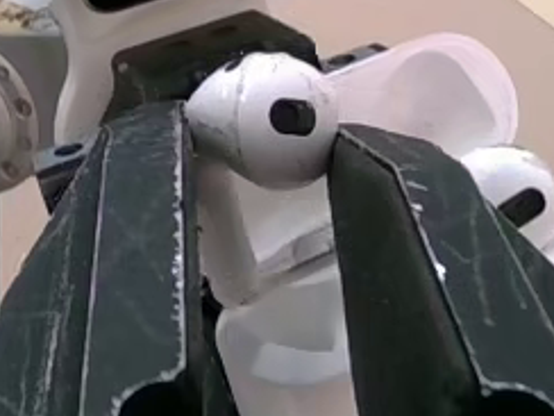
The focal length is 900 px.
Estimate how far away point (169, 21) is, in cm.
18.5
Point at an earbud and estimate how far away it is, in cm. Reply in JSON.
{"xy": [264, 112], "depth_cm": 10.0}
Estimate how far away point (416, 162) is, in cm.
8.1
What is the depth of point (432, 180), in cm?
7.8
